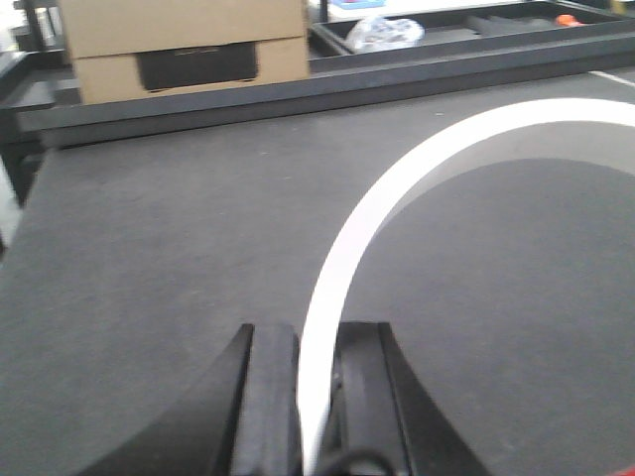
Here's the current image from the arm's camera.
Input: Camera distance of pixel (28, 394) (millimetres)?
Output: Depth: 466 millimetres.
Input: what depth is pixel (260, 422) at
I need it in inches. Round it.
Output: Looks like 3 inches.
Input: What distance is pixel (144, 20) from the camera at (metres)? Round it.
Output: Approximately 0.91 metres.
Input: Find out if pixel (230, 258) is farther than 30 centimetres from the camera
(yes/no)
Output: Yes.
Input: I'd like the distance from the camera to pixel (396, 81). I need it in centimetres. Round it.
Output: The depth is 107 centimetres.
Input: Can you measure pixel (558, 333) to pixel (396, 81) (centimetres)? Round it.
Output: Estimated: 71 centimetres.
